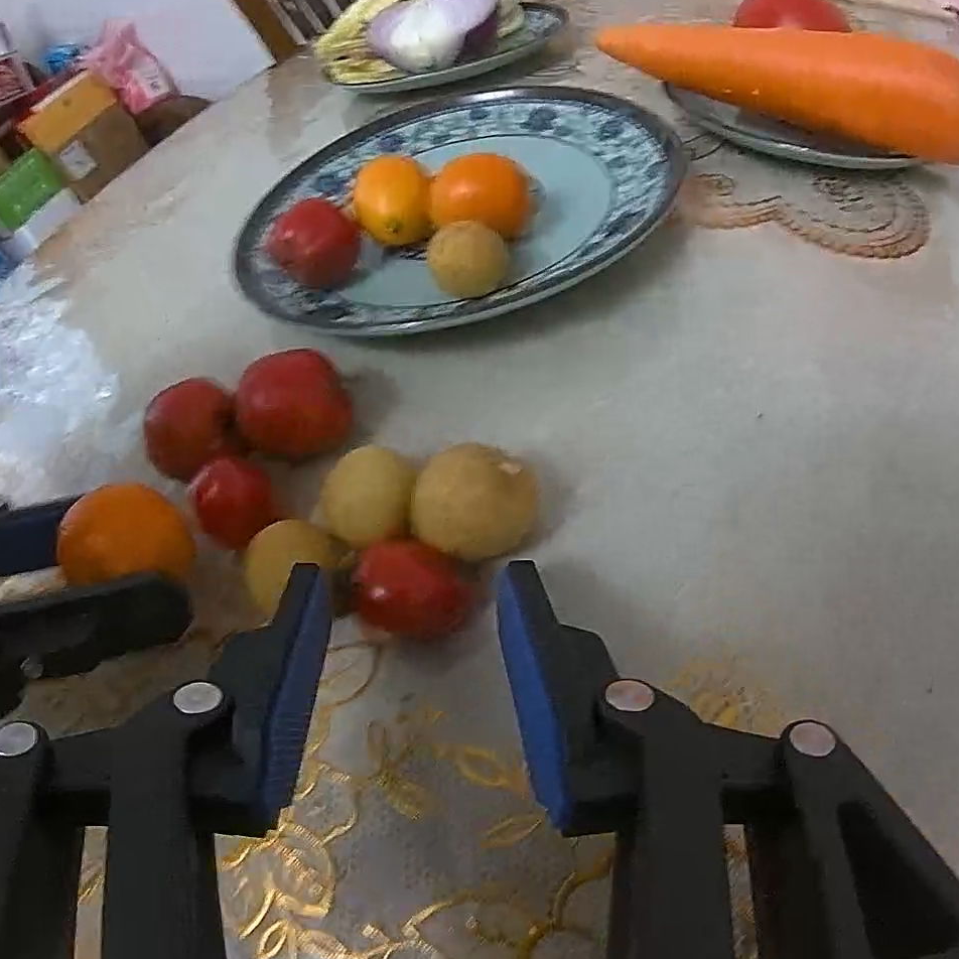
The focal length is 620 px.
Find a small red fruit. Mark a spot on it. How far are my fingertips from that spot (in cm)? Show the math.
Where the fingertips would meet: at (423, 592), depth ≈ 12.9 cm
Small red fruit: at (417, 586), depth ≈ 12.0 cm
Ahead = object depth - fingertip depth = 12.0 - 12.9 = -0.9 cm
Right of the fingertips ≈ -0.1 cm
Down from the fingertips ≈ -0.4 cm
Total distance = sqrt(ahead^2 + right^2 + down^2) = sqrt((-0.9)^2 + (-0.1)^2 + (-0.4)^2) = 1.0 cm
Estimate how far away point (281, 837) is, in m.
0.108
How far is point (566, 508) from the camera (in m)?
0.142
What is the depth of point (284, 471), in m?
0.173
